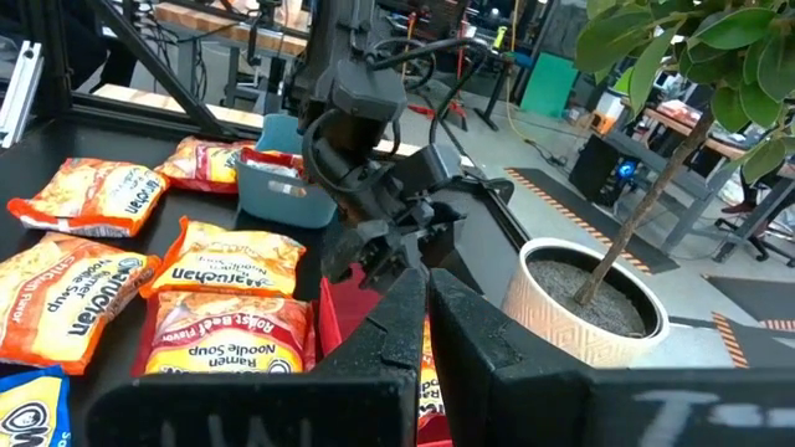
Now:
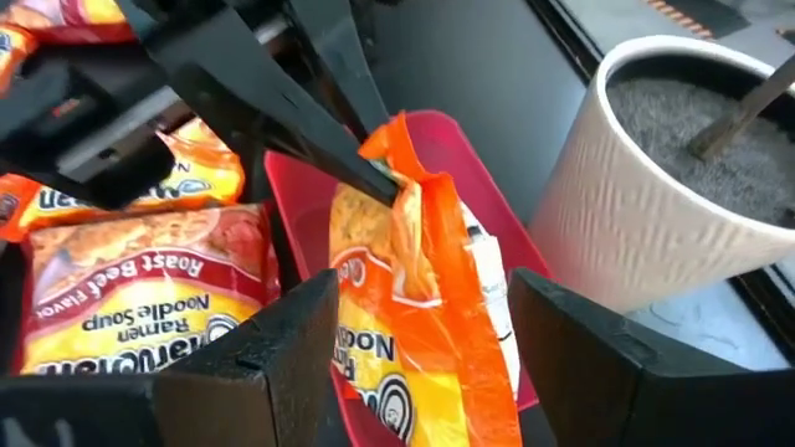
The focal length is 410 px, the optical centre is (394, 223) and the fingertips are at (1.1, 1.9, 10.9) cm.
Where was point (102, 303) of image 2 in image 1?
[204, 339]
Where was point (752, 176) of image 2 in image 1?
[608, 318]
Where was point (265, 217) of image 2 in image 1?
[310, 311]
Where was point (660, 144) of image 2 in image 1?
[558, 294]
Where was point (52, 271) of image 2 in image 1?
[176, 314]
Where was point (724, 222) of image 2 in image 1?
[581, 326]
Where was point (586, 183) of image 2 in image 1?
[515, 309]
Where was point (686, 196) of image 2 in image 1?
[562, 311]
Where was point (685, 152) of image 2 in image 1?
[572, 300]
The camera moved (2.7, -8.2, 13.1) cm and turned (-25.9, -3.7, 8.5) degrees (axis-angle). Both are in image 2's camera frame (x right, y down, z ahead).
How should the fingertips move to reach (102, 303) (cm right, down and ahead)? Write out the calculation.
Same point in image 1: (204, 339)
Lens distortion: small
Without the rotation = (204, 339) rotated by (25.9, 3.7, -8.5) degrees = (246, 173)
Parallax in x = 246 - 102 = 144 px
Pixels from centre = 246 - 394 = -148 px
Depth = (focal length × move right - pixels from centre × move ahead) / parallax = (410 × 2.7 - (-148) × 13.1) / 144 = (1107 - (-1938.8)) / 144 = 3045.8 / 144 = 21.2 cm
Right of the camera ≈ -15.3 cm
Down from the camera ≈ 4.2 cm
From the fingertips = (right, down, depth) - fingertips = (-15.3, 4.2, 21.2) - (1.1, 1.9, 10.9) = (-16.4, 2.3, 10.3) cm
Between the fingers? no
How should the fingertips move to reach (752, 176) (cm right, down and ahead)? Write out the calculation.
Same point in image 1: (608, 318)
Lens distortion: small
Without the rotation = (608, 318) rotated by (25.9, 3.7, -8.5) degrees = (645, 93)
Parallax in x = 645 - 752 = -107 px
Pixels from centre = 645 - 394 = 251 px
Depth = (focal length × move right - pixels from centre × move ahead) / parallax = (410 × 2.7 - 251 × 13.1) / (-107) = (1107 - 3288.1) / (-107) = -2181.1 / (-107) = 20.4 cm
Right of the camera ≈ 18.1 cm
Down from the camera ≈ -2.3 cm
From the fingertips = (right, down, depth) - fingertips = (18.1, -2.3, 20.4) - (1.1, 1.9, 10.9) = (17.0, -4.2, 9.5) cm
Between the fingers? no
